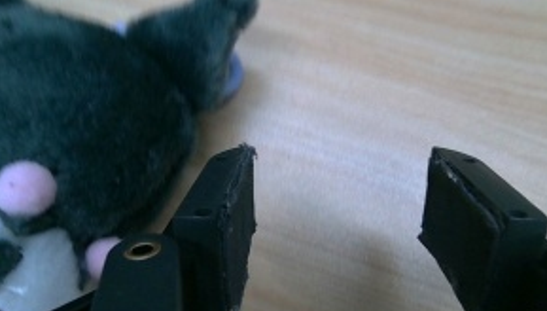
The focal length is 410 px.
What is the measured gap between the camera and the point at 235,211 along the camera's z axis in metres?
0.080

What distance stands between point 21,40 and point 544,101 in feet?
0.522

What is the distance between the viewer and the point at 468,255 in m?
0.076

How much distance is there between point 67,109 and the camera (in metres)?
0.090

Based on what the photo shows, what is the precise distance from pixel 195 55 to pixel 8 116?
0.046 meters

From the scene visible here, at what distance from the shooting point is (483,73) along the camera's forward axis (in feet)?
0.477

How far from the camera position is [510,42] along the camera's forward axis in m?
0.151

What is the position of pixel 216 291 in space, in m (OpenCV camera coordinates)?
(-0.010, 0.024, 0.073)

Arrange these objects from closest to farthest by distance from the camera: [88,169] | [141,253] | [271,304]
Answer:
[141,253] < [88,169] < [271,304]

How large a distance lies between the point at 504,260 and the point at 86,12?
157mm

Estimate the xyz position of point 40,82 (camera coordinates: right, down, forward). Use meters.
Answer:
(-0.049, -0.015, 0.091)

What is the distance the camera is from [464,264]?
78mm

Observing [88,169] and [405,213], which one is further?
[405,213]

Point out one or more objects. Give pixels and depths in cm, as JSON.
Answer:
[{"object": "plush toy", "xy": [27, 128], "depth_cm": 8.7}]

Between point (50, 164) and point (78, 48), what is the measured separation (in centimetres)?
2.8

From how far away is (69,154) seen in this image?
8.9cm

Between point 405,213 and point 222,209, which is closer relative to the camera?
point 222,209

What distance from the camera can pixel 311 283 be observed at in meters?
0.116
